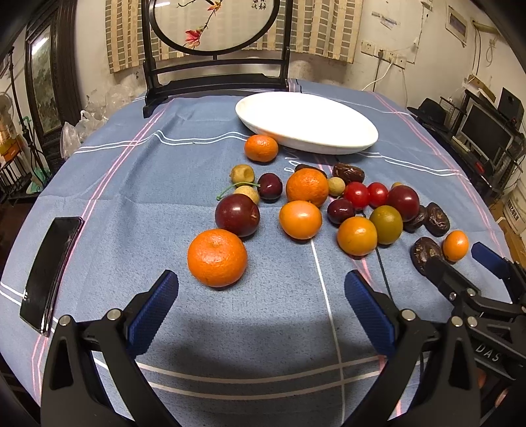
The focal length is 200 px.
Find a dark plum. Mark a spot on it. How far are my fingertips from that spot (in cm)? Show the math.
Where the fingertips would meet: at (259, 268), depth: about 13.1 cm
Dark plum: at (237, 215), depth: about 16.2 cm
Ahead = object depth - fingertip depth = 16.2 - 13.1 = 3.1 cm
Right of the fingertips: about -1.8 cm
Down from the fingertips: about -3.5 cm
Total distance = sqrt(ahead^2 + right^2 + down^2) = sqrt(3.1^2 + (-1.8)^2 + (-3.5)^2) = 5.0 cm
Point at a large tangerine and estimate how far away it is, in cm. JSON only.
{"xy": [217, 258], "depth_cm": 13.1}
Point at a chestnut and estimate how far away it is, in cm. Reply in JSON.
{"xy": [426, 253], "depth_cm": 15.4}
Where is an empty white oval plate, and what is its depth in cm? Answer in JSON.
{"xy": [307, 122], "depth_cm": 34.6}
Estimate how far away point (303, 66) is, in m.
0.89
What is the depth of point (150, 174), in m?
0.23
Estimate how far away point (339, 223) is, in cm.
18.8
